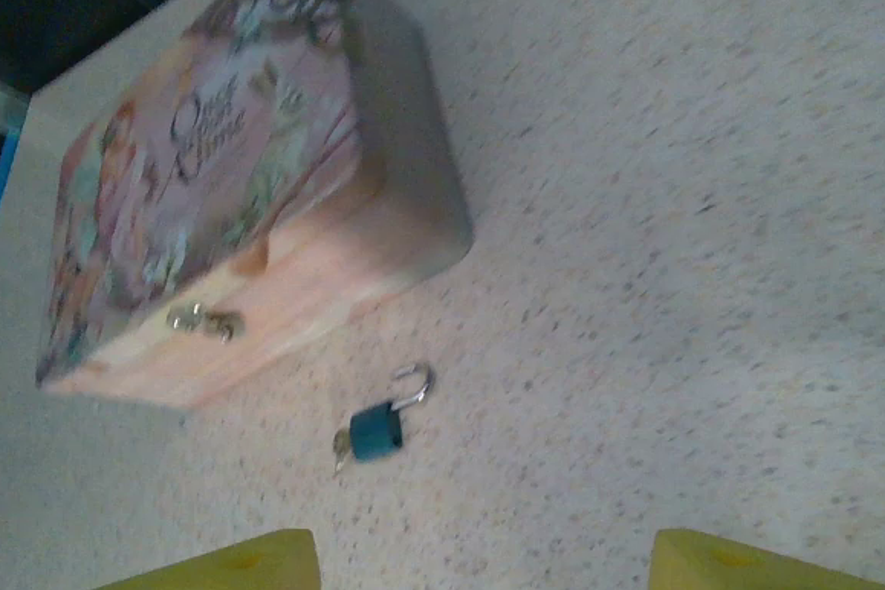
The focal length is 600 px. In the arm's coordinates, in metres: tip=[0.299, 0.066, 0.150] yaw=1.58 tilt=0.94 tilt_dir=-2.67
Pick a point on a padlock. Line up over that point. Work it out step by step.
Padlock: pixel (376, 428)
Where the gripper would land: (697, 551)
Gap right in the picture ~ -0.137 m
Gap up in the picture ~ 0.056 m
Picture right, in the arm's axes = (cos(yaw), sin(yaw)) = (cos(1.58), sin(1.58)) = (-0.009, 1.000)
Picture up, in the arm's axes = (-sin(yaw), cos(yaw)) = (-1.000, -0.009)
Move = gap right * picture right + gap up * picture up = -0.137 * (-0.009, 1.000) + 0.056 * (-1.000, -0.009) = (-0.055, -0.138) m
New position = tip + move = (0.299, 0.066) + (-0.055, -0.138) = (0.244, -0.072) m
Length of the move = sqrt((-0.055)**2 + (-0.138)**2) = 0.149 m
Lined up before the move (within 0.02 m)? 0.149 >= 0.02, so no
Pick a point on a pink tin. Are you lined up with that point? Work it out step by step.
Pink tin: pixel (213, 193)
Where the gripper would land: (697, 551)
Gap right in the picture ~ -0.178 m
Gap up in the picture ~ 0.159 m
Picture right, in the arm's axes = (cos(yaw), sin(yaw)) = (cos(1.58), sin(1.58)) = (-0.009, 1.000)
Picture up, in the arm's axes = (-sin(yaw), cos(yaw)) = (-1.000, -0.009)
Move = gap right * picture right + gap up * picture up = -0.178 * (-0.009, 1.000) + 0.159 * (-1.000, -0.009) = (-0.157, -0.179) m
New position = tip + move = (0.299, 0.066) + (-0.157, -0.179) = (0.142, -0.113) m
Length of the move = sqrt((-0.157)**2 + (-0.179)**2) = 0.238 m
Lined up (within 0.02 m)? 0.238 >= 0.02, so no
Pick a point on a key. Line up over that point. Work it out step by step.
Key: pixel (343, 450)
Where the gripper would land: (697, 551)
Gap right in the picture ~ -0.170 m
Gap up in the picture ~ 0.051 m
Picture right, in the arm's axes = (cos(yaw), sin(yaw)) = (cos(1.58), sin(1.58)) = (-0.009, 1.000)
Picture up, in the arm's axes = (-sin(yaw), cos(yaw)) = (-1.000, -0.009)
Move = gap right * picture right + gap up * picture up = -0.170 * (-0.009, 1.000) + 0.051 * (-1.000, -0.009) = (-0.049, -0.170) m
New position = tip + move = (0.299, 0.066) + (-0.049, -0.170) = (0.250, -0.104) m
Length of the move = sqrt((-0.049)**2 + (-0.170)**2) = 0.177 m
Lined up before the move (within 0.02 m)? 0.177 >= 0.02, so no
